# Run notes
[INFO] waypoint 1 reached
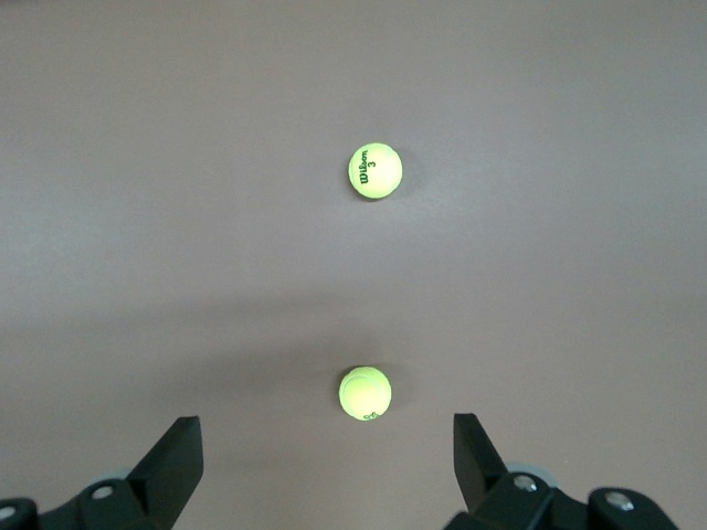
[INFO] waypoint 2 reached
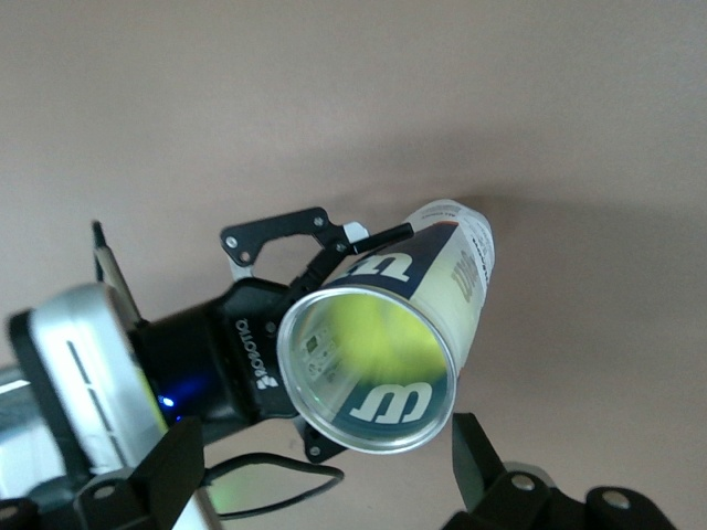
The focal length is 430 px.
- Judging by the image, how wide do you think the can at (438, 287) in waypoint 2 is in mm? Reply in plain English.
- The physical width of the can at (438, 287) in waypoint 2 comes out to 81 mm.
